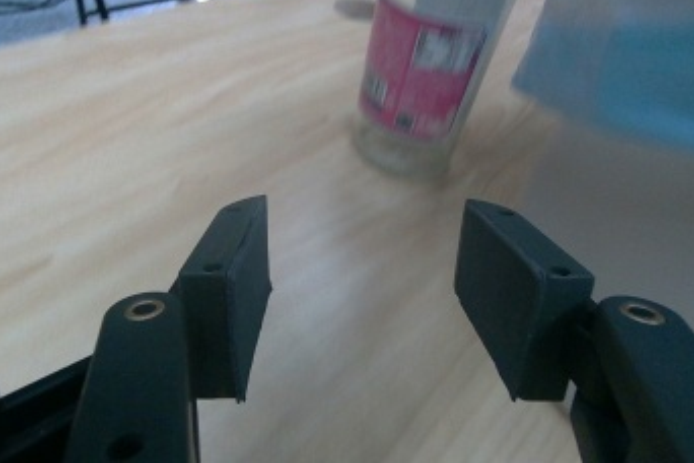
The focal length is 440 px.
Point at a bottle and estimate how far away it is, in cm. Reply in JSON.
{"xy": [443, 13], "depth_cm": 18.9}
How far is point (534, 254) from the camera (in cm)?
8.1
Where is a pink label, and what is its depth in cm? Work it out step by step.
Location: (425, 51)
Edges: (394, 128), (430, 21)
Size in the image = sqrt((430 - 394)**2 + (128 - 21)**2) = 113 px
Actual size ~ 5.6 cm
Distance = focal length * actual size / size in the image = 440 * 5.6 / 113 = 21.8 cm
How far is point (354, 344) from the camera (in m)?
0.19
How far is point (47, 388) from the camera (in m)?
0.06
